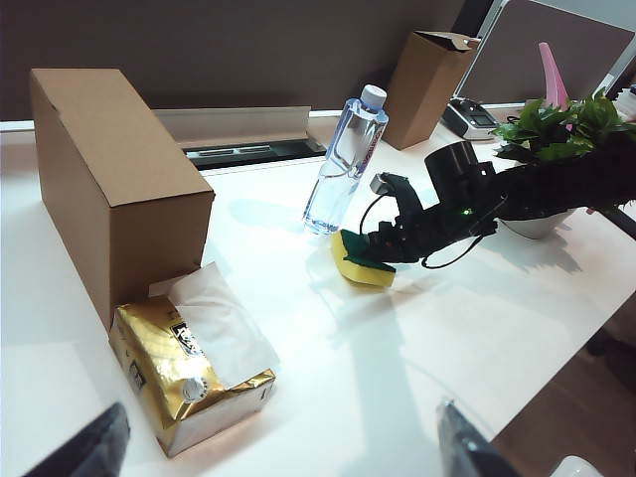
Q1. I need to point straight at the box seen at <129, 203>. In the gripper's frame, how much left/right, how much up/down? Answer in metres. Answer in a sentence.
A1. You'd move 0.152 m to the left and 0.072 m down.

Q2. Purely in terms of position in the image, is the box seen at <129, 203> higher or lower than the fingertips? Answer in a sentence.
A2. In the image, the box seen at <129, 203> appears higher than the fingertips.

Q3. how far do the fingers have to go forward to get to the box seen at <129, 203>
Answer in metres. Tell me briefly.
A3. 0.268 m along the approach axis.

